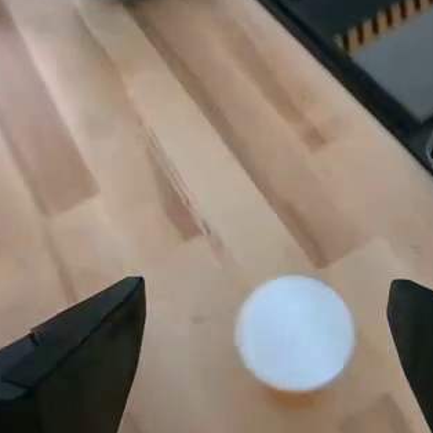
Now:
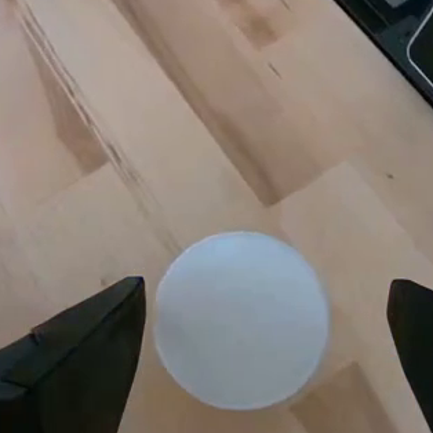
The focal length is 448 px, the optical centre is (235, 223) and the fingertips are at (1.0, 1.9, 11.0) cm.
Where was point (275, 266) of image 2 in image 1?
[319, 298]
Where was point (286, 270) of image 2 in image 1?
[326, 304]
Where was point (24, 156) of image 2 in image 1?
[142, 229]
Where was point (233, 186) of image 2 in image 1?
[293, 255]
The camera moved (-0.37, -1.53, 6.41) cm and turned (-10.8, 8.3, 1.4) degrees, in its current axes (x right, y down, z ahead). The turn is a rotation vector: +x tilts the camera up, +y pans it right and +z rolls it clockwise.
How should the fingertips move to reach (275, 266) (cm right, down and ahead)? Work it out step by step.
Match in image 1: (319, 298)
Lens distortion: small
Without the rotation = (319, 298) rotated by (10.8, -8.3, -1.4) degrees = (253, 211)
Parallax in y = 211 - 266 = -55 px
Pixels from centre = 211 - 223 = -12 px
Depth = (focal length * move down - pixels from centre * move ahead) / parallax = (448 * (-1.53) - (-12) * 6.41) / (-55) = (-685.44 - (-76.92)) / (-55) = -608.52 / (-55) = 11.1 cm
Right of the camera = (x - centre x) * depth / focal length = (275 - 235) * 11.1 / 448 = 1.0 cm
Down from the camera = (y - centre y) * depth / focal length = (266 - 223) * 11.1 / 448 = 1.1 cm
From the fingertips = (right, down, depth) - fingertips = (1.0, 1.1, 11.1) - (1.0, 1.9, 11.0) = (0.0, -0.8, 0.1) cm
Between the fingers? yes
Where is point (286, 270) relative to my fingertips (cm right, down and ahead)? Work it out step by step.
Match in image 1: (326, 304)
Lens distortion: small
Without the rotation = (326, 304) rotated by (10.8, -8.3, -1.4) degrees = (260, 216)
Parallax in y = 216 - 270 = -54 px
Pixels from centre = 216 - 223 = -7 px
Depth = (focal length * move down - pixels from centre * move ahead) / parallax = (448 * (-1.53) - (-7) * 6.41) / (-54) = (-685.44 - (-44.87)) / (-54) = -640.57 / (-54) = 11.9 cm
Right of the camera = (x - centre x) * depth / focal length = (286 - 235) * 11.9 / 448 = 1.4 cm
Down from the camera = (y - centre y) * depth / focal length = (270 - 223) * 11.9 / 448 = 1.2 cm
From the fingertips = (right, down, depth) - fingertips = (1.4, 1.2, 11.9) - (1.0, 1.9, 11.0) = (0.4, -0.7, 0.9) cm
Between the fingers? maybe
